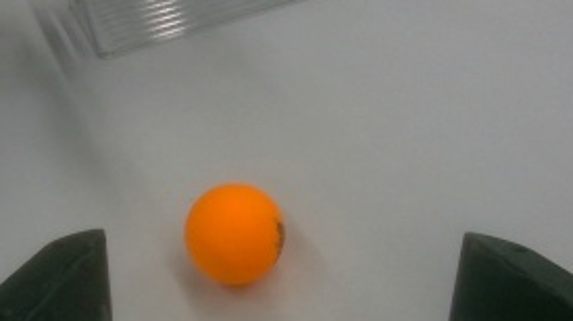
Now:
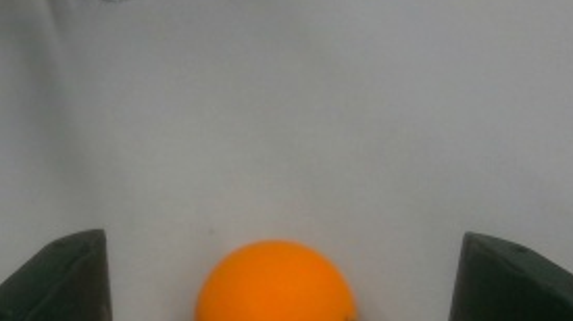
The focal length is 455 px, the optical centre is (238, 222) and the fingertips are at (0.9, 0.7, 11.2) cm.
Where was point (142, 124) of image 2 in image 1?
[138, 140]
